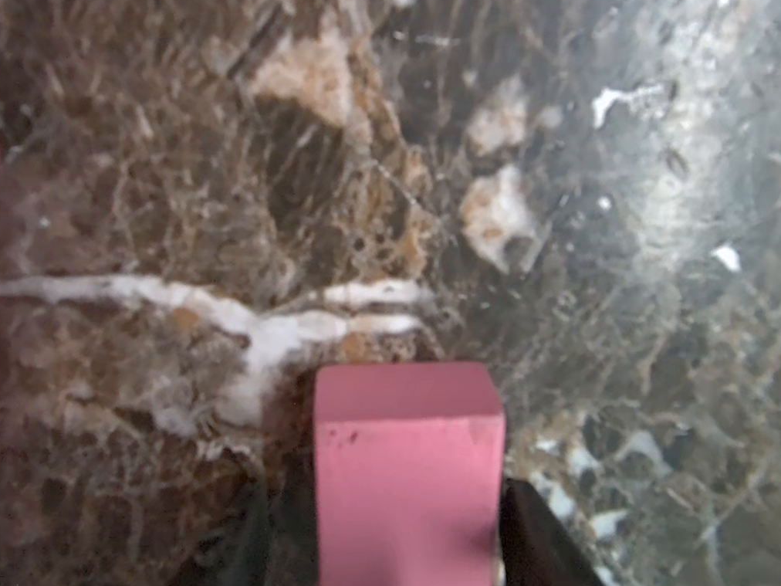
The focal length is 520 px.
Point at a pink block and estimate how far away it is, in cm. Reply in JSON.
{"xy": [408, 424], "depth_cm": 7.4}
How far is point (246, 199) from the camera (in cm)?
8.1
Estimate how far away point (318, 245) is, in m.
0.084
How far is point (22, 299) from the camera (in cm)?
8.4
